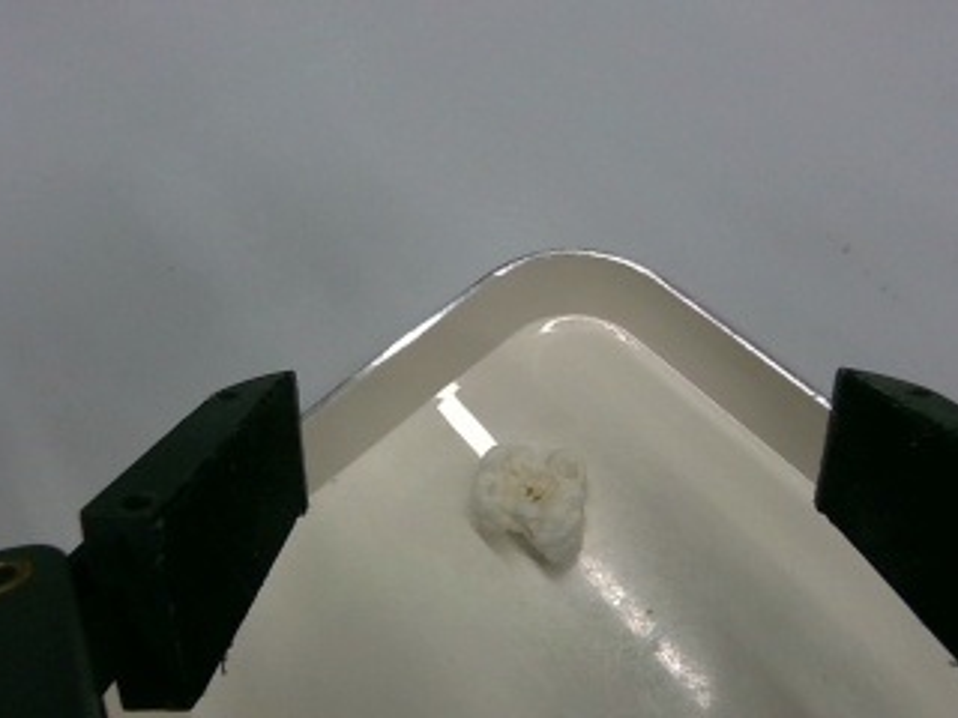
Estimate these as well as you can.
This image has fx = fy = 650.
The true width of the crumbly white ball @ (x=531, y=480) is two centimetres.
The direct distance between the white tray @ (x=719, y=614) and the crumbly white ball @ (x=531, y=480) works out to five centimetres.
